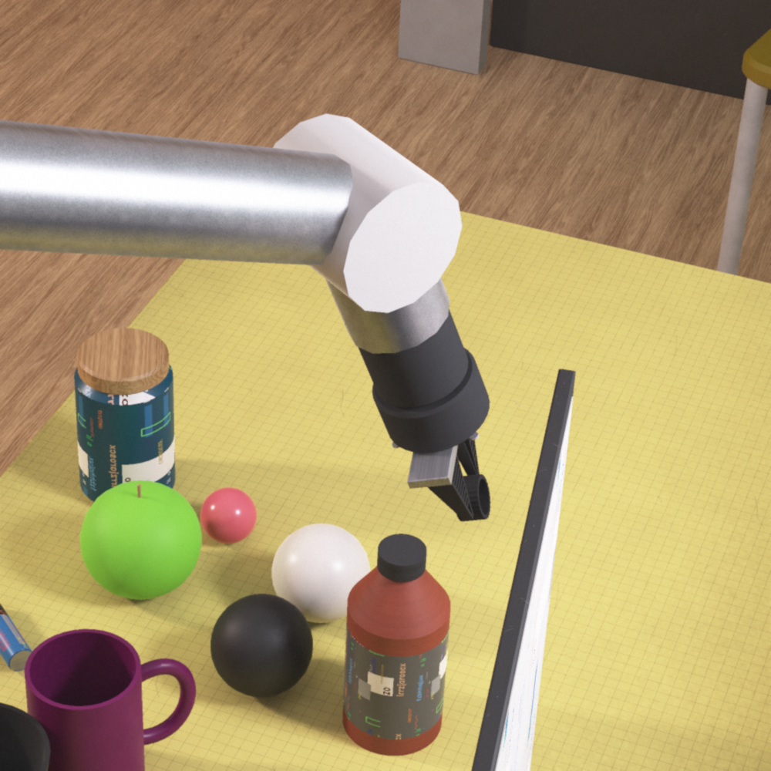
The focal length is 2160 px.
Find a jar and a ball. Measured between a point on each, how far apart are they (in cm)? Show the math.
Jar: at (124, 411), depth ≈ 150.0 cm
Ball: at (261, 645), depth ≈ 137.2 cm
Gap across the image ≈ 17.9 cm
Depth gap = 150.0 - 137.2 = 12.8 cm
Total distance = sqrt(gap across the image^2 + depth gap^2) = sqrt(17.9^2 + 12.8^2) = 22.0 cm
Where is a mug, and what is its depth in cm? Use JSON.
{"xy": [94, 681], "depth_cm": 134.3}
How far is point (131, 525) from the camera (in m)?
1.439
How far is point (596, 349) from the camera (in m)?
1.747
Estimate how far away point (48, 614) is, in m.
1.470
